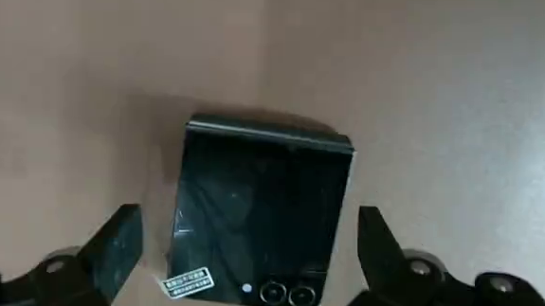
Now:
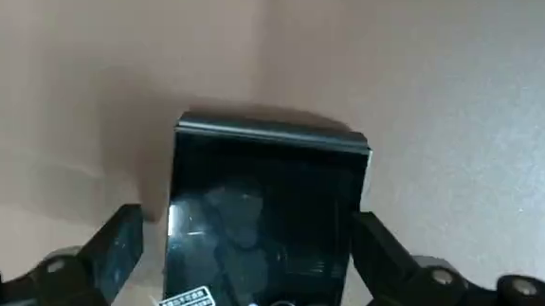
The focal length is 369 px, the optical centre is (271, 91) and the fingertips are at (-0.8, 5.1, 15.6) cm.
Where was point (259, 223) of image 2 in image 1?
[254, 213]
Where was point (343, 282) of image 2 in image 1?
[327, 267]
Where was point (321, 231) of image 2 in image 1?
[312, 220]
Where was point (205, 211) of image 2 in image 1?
[208, 202]
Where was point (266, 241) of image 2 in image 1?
[260, 229]
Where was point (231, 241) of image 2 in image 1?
[230, 228]
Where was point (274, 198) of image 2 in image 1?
[268, 191]
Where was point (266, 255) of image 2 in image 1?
[260, 242]
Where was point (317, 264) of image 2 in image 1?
[305, 251]
